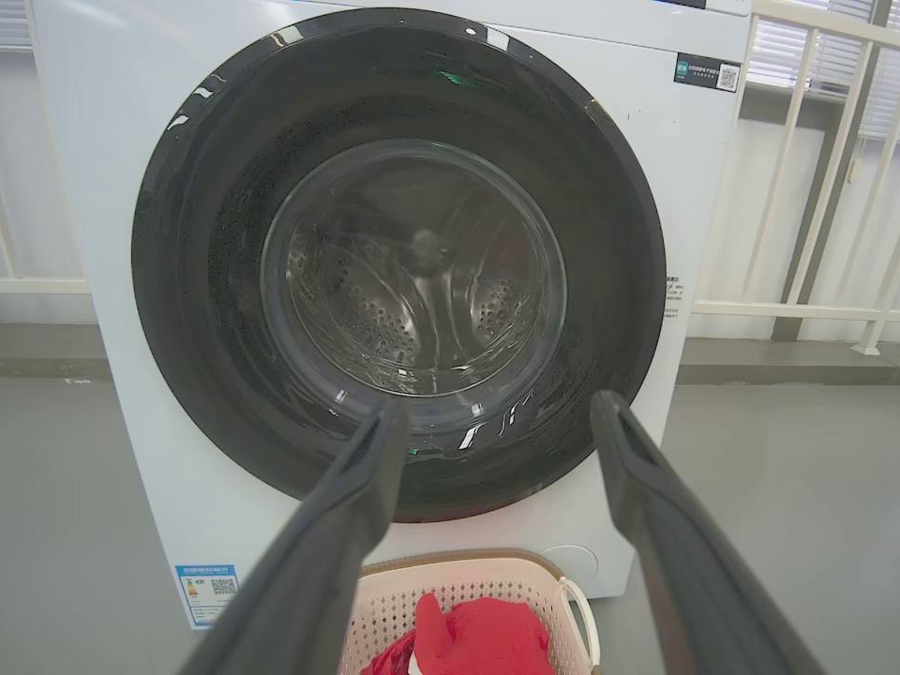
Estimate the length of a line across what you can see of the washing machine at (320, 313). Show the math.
Physical size ≈ 58.4 cm
Endpoints: (97, 313), (687, 313)
Apparent size = 687 - 97 = 590 px
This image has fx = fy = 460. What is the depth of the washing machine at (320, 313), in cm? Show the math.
Distance from the camera = focal length * physical size / apparent size = 460 * 58.4 / 590 = 45.5 cm
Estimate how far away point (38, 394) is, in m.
1.14
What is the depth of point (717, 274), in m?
1.58
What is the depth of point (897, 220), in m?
1.58
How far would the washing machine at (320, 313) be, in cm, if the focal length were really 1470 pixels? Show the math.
Distance from the camera = focal length * physical size / apparent size = 1470 * 58.4 / 590 = 145.5 cm
